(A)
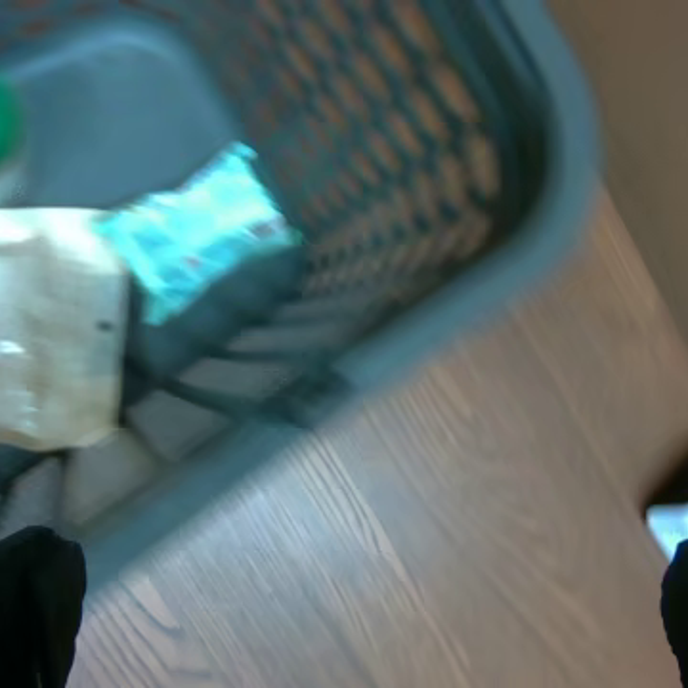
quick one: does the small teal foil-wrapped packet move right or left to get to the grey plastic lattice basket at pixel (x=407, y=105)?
right
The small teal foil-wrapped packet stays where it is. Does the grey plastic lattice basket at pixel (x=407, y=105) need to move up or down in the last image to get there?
down
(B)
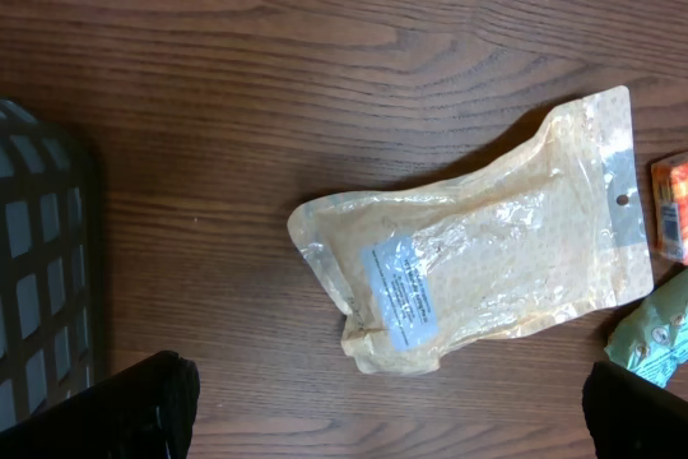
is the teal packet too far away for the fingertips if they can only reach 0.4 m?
no
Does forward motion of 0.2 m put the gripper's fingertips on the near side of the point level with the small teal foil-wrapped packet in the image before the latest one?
yes
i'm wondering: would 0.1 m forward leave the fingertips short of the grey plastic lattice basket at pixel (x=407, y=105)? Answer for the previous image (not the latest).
yes
